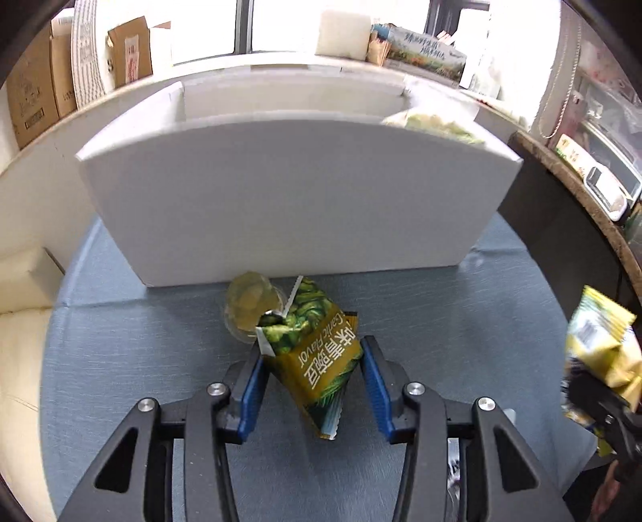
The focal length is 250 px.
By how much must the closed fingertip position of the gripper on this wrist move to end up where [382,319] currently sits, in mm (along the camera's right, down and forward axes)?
(48, -5, 41)

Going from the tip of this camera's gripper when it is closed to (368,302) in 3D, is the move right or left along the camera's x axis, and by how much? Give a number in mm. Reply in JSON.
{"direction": "right", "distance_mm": 39}

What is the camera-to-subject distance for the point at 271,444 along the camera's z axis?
0.382 feet

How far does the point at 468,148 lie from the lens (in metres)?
0.11

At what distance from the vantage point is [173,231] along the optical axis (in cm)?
12.8

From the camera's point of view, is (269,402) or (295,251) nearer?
(269,402)

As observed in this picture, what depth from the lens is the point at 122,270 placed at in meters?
0.17

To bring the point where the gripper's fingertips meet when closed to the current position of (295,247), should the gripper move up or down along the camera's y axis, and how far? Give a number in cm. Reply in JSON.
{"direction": "up", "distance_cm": 5.4}

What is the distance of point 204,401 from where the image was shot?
7.1 cm

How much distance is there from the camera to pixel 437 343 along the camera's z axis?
163 mm

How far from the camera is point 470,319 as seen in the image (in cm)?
17.8

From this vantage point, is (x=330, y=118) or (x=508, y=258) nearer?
(x=330, y=118)

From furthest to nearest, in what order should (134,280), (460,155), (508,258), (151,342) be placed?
(508,258)
(134,280)
(151,342)
(460,155)

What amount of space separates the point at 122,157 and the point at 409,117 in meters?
0.18

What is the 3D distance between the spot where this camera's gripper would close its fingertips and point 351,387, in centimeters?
4.1

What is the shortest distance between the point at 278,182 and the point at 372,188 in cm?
5.1

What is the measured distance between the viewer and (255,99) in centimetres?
22.8

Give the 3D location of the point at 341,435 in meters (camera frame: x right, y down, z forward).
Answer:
(0.014, 0.092, 0.123)

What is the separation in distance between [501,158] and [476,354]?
0.15 metres

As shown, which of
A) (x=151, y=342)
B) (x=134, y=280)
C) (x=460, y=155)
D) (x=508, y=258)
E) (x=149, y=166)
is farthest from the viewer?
(x=508, y=258)

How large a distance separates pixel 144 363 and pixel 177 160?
0.13m

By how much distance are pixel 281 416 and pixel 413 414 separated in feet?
0.28

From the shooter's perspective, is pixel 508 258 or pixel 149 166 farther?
pixel 508 258

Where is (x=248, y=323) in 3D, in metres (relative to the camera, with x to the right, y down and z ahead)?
(-0.039, 0.026, 0.137)

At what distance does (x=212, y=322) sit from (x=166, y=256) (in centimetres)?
5.6

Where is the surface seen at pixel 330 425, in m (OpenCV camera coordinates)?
(0.006, 0.067, 0.098)

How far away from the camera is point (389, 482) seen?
0.10 meters
